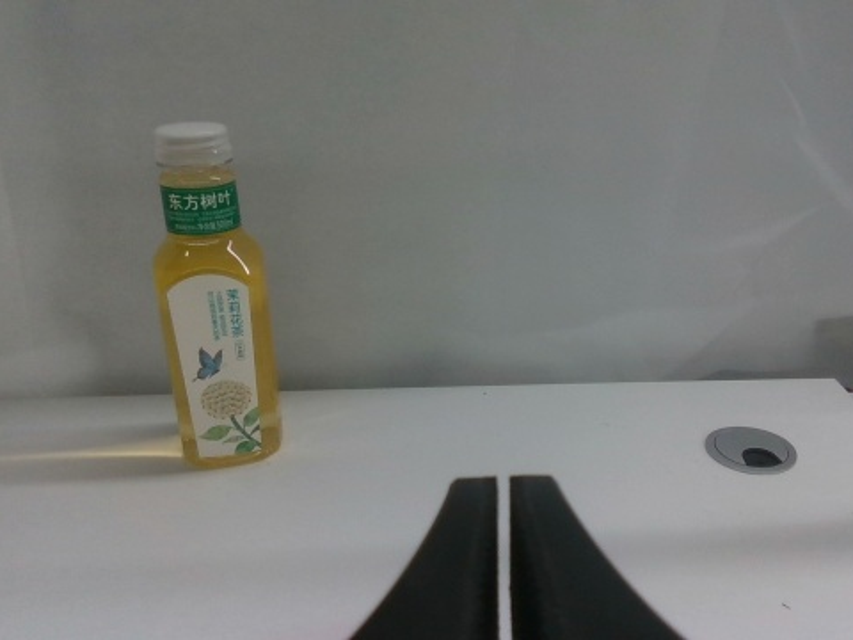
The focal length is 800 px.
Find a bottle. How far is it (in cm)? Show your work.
Pixel: (208, 256)
Edge pixels: (189, 123), (234, 465)
Size in the image = sqrt((234 - 189)**2 + (465 - 123)**2) = 345 px
True size ~ 21.2 cm
Depth = focal length * true size / size in the image = 800 * 21.2 / 345 = 49.2 cm
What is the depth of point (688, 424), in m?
0.572
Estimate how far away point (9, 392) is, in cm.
61.6
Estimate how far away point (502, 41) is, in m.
0.541
